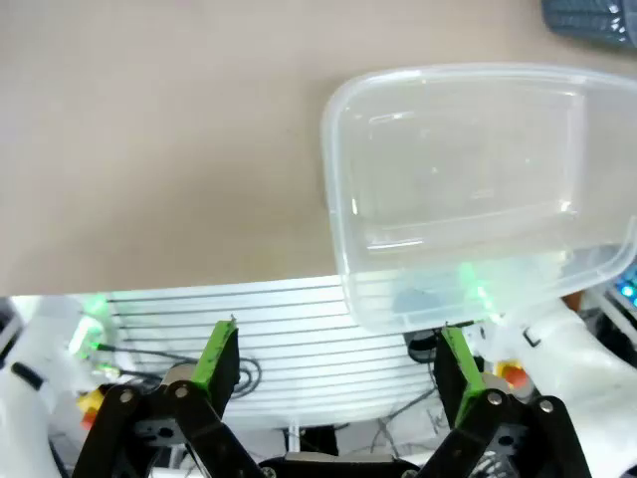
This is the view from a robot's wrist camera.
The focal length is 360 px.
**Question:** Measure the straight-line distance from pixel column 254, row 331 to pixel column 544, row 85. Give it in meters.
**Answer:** It's about 0.557 meters.

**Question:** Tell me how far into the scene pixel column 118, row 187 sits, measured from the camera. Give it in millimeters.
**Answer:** Roughly 323 millimeters.

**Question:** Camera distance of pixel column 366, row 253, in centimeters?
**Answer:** 37.3 centimeters from the camera.

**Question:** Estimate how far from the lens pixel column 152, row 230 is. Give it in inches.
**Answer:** Maybe 13.7 inches.

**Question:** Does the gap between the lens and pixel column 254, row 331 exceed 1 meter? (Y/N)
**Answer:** N

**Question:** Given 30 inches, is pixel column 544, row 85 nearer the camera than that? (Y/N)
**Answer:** Y

